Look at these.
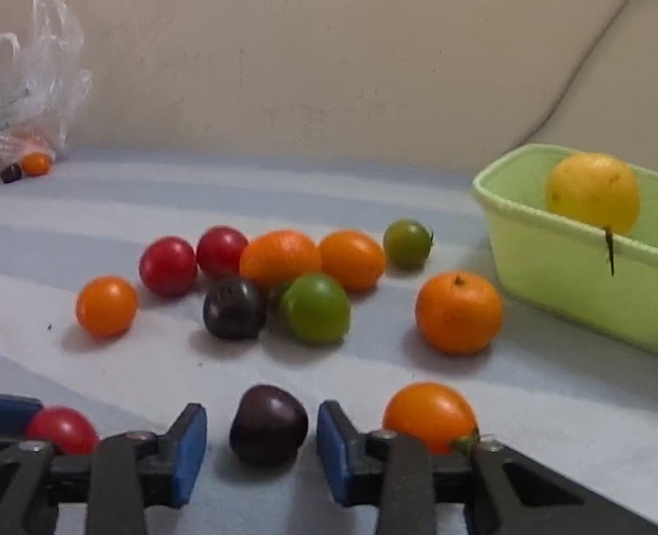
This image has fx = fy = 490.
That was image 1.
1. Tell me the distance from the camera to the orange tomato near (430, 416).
14.3 centimeters.
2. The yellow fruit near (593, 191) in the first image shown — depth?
27.2 centimeters.
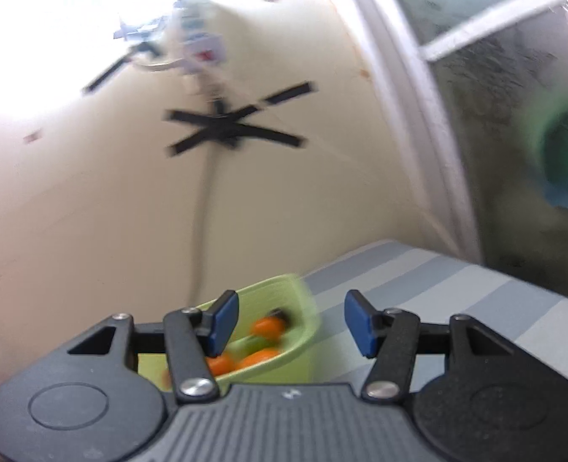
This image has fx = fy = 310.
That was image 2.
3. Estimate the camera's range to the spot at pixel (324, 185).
49.9 centimeters.
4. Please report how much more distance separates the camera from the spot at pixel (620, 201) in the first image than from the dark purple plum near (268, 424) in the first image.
11.7 centimeters.
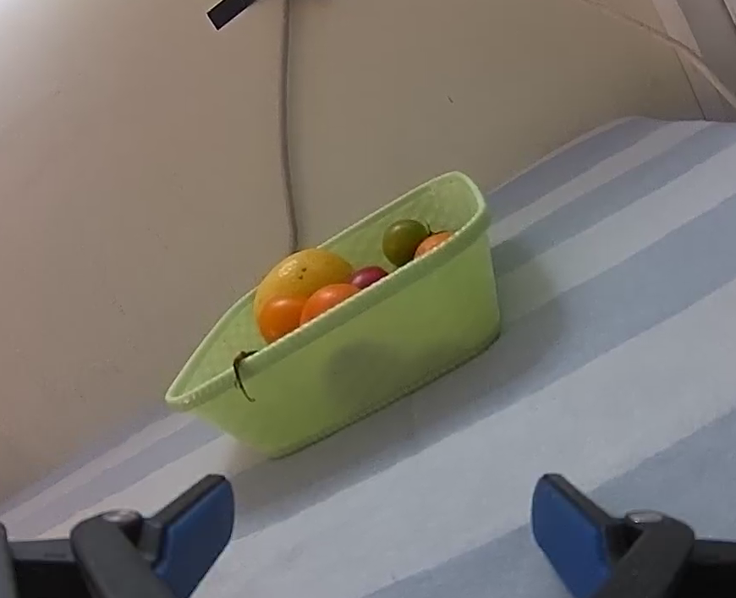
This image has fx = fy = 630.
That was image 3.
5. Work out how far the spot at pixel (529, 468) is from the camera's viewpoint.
19.3 centimeters.
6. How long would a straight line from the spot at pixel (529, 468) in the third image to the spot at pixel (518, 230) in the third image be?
23.4 centimeters.
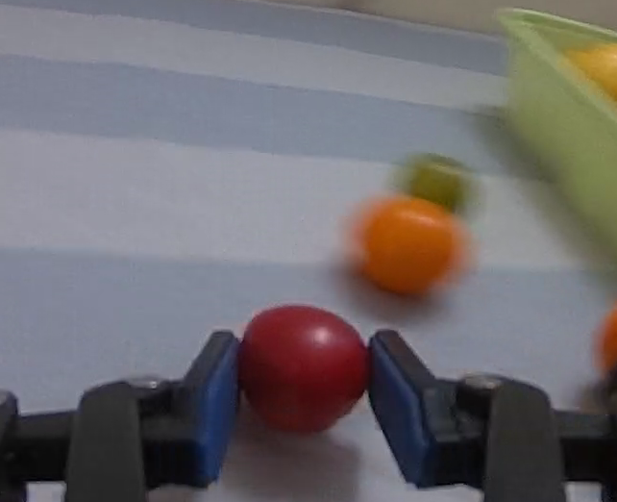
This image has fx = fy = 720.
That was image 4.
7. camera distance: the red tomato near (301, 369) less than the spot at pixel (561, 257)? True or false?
True.
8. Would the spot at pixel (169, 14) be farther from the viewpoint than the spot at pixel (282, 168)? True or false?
True.
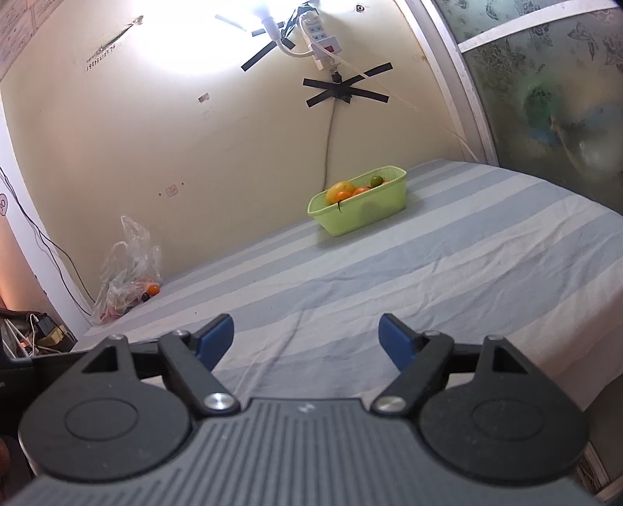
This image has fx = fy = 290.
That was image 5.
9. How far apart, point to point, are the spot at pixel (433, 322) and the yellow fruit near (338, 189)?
35.6 centimeters.
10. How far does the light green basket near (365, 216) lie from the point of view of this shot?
46.0 centimeters.
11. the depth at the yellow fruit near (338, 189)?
53.5 centimeters.
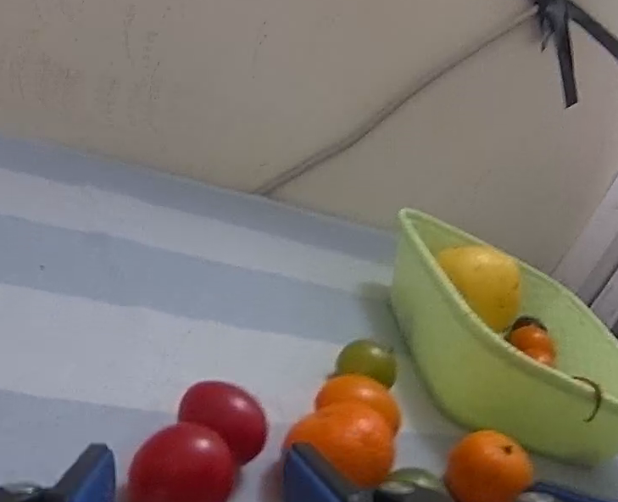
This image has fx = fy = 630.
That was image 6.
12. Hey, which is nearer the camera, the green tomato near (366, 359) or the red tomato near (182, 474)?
The red tomato.
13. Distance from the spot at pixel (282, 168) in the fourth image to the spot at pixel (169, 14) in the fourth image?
15.0 centimeters.
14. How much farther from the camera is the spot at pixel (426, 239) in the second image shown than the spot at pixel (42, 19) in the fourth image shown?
21.4 centimeters.
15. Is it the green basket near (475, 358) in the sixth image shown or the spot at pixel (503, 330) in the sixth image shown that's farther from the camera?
The spot at pixel (503, 330) in the sixth image shown.
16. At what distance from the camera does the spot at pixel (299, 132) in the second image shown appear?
48.1 centimeters.
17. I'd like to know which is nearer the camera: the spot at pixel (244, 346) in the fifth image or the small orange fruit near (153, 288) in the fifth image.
The spot at pixel (244, 346) in the fifth image.
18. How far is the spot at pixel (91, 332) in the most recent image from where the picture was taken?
23.6 centimeters.
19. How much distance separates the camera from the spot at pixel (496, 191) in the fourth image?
30.5 centimeters.
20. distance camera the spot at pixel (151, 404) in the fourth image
10.7 centimeters.
